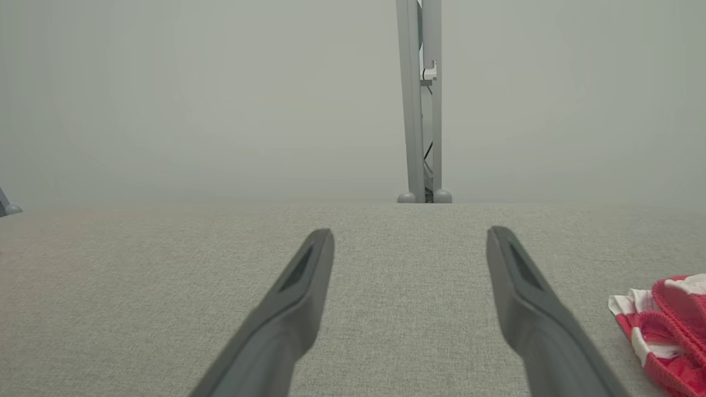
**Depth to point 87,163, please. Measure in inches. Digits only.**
36.7

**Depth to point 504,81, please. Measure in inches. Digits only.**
26.5

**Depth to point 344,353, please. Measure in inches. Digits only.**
11.2

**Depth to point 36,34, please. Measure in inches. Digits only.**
31.8

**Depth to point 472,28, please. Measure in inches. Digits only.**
25.5

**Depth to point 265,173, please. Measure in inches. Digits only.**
33.8

